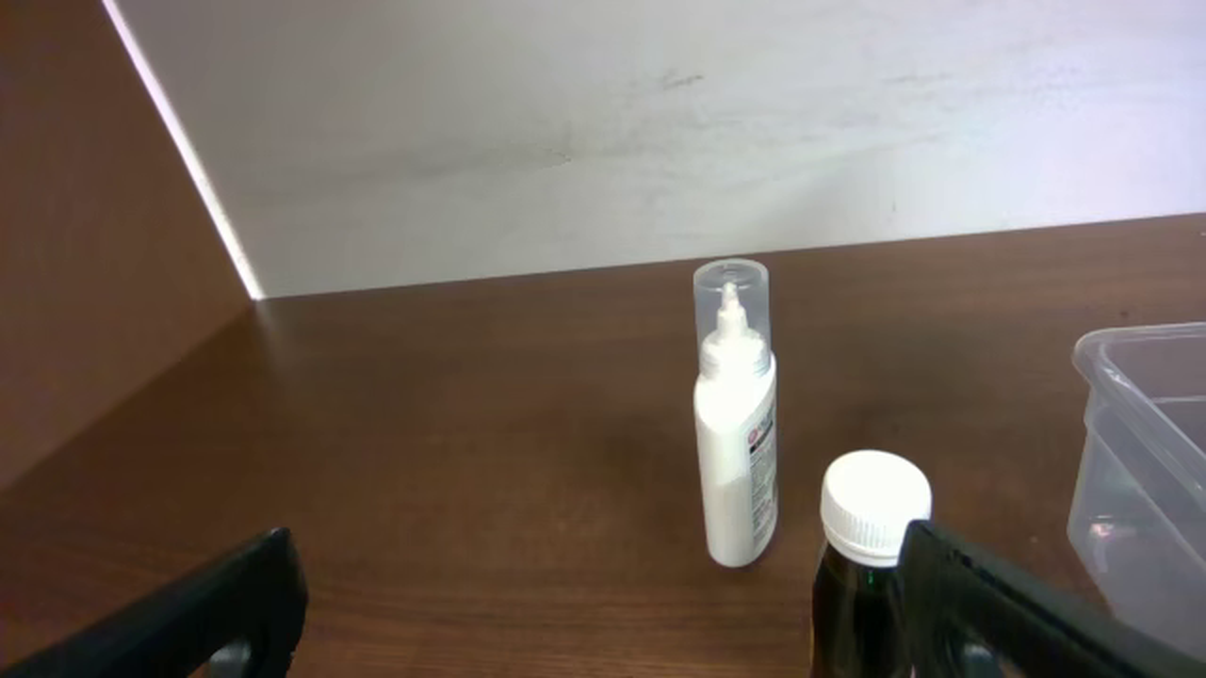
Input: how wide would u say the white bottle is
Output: Something like 3.4 cm.
